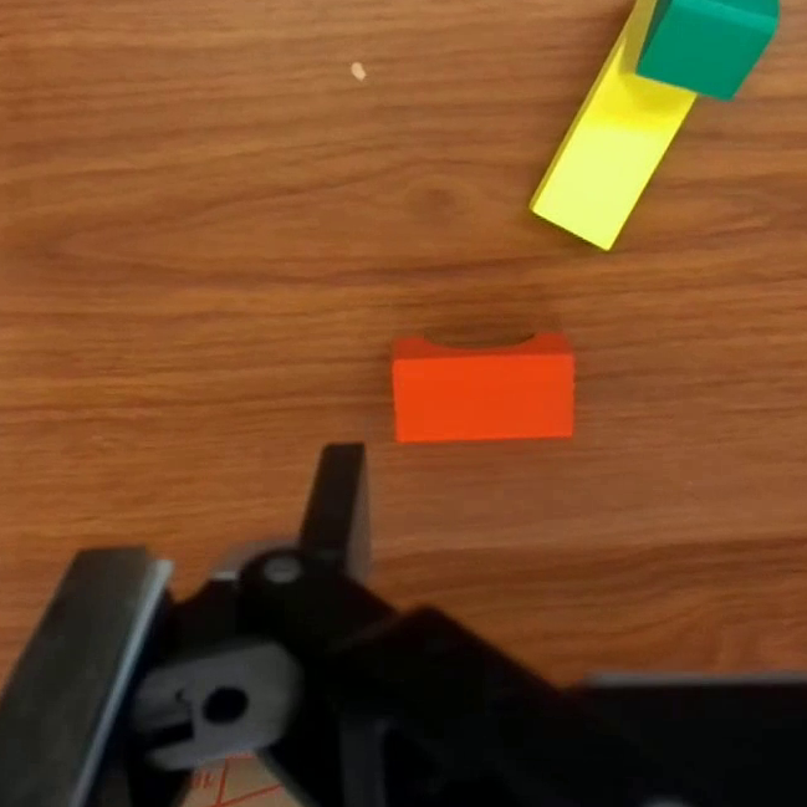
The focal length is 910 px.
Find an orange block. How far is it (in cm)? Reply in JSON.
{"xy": [471, 393], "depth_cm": 31.2}
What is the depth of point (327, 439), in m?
0.34
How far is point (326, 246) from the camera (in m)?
0.32
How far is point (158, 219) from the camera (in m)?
0.32
